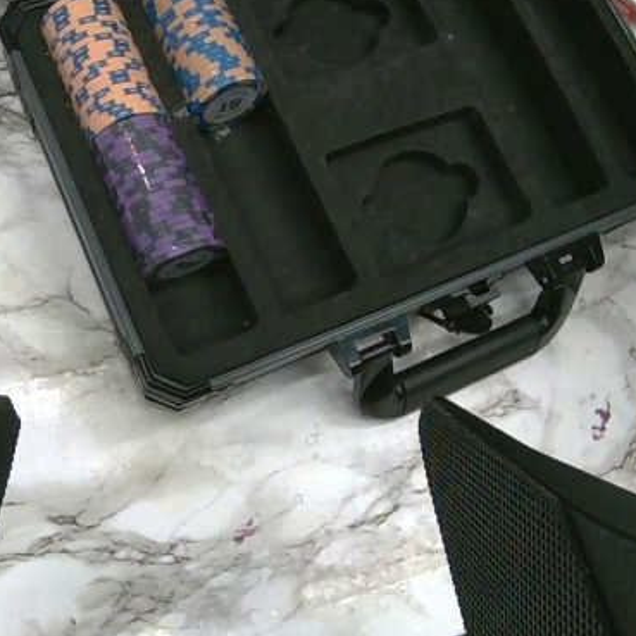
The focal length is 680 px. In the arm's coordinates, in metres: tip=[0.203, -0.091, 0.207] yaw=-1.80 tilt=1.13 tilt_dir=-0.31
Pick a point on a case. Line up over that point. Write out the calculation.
Case: pixel (466, 116)
Spot straight below the gripper: (160, 459)
Error right in the image ≈ 0.150 m
Error up in the image ≈ 0.177 m
Image right, in the arm's axes = (cos(yaw), sin(yaw)) = (cos(-1.80), sin(-1.80)) = (-0.227, -0.974)
Image up, in the arm's axes = (-sin(yaw), cos(yaw)) = (0.974, -0.227)
Move = error right × image right + error up × image up = 0.150 × (-0.227, -0.974) + 0.177 × (0.974, -0.227) = (0.138, -0.186) m
New position = tip + move = (0.203, -0.091) + (0.138, -0.186) = (0.341, -0.277) m
Length of the move = √(0.138² + (-0.186)²) = 0.232 m
Lined up to begin with (within 0.02 m)? 0.232 ≥ 0.02, so no
